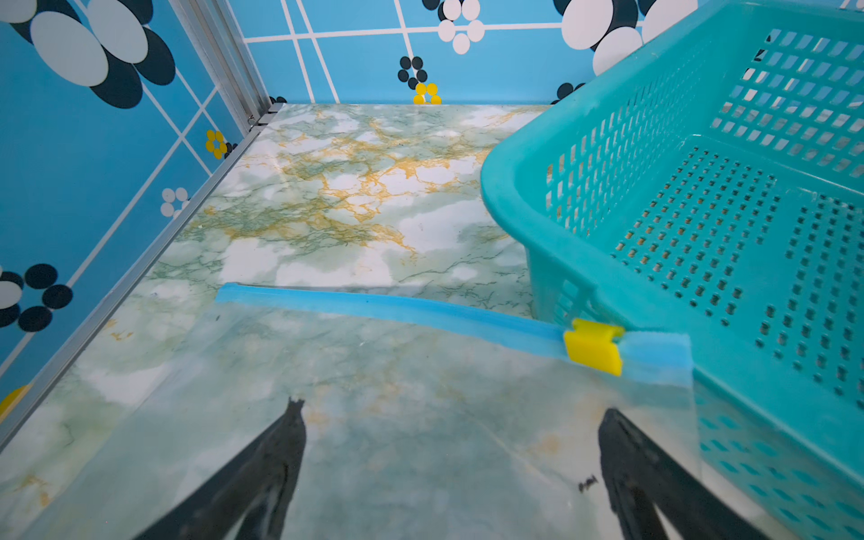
Moving forward 0.3 m along where it's aimed, does the hand stay short of the basket seen at (676, 194)? (Y/N)
N
How far is the basket seen at (676, 194) laterally from where the fingertips are? Reply in plain English.
About 0.203 m right, I think.
wrist cam says up or down from the gripper axis for the basket seen at (676, 194)? Reply in plain English.
Nudge it up.
